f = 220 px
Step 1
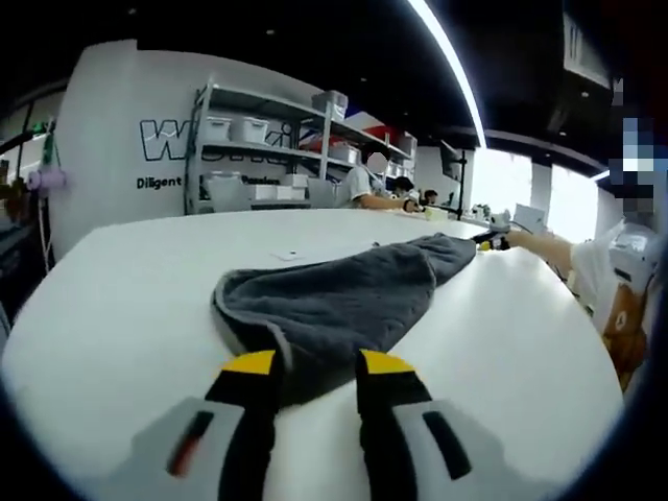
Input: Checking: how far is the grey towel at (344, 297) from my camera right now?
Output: 0.22 meters
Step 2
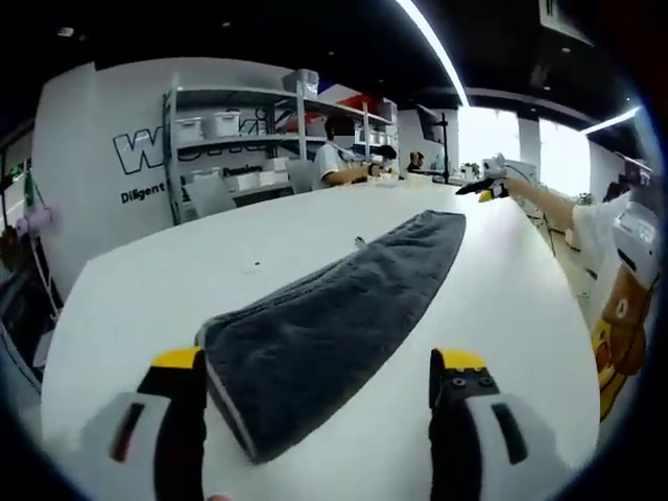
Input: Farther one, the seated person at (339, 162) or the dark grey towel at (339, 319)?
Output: The seated person
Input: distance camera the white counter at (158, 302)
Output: 0.28 meters
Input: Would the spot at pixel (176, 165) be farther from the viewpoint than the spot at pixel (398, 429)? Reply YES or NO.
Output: YES
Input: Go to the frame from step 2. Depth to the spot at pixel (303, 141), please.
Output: 2.38 meters
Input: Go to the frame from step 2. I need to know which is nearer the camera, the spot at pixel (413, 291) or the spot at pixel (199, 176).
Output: The spot at pixel (413, 291)
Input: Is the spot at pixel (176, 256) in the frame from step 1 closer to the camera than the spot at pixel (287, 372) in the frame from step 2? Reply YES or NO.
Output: NO
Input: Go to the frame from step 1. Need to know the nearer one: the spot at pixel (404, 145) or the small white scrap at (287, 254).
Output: The small white scrap at (287, 254)
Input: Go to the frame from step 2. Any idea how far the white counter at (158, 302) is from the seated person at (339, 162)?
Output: 1.66 meters
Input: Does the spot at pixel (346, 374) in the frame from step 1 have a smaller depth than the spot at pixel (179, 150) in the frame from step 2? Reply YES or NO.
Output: YES
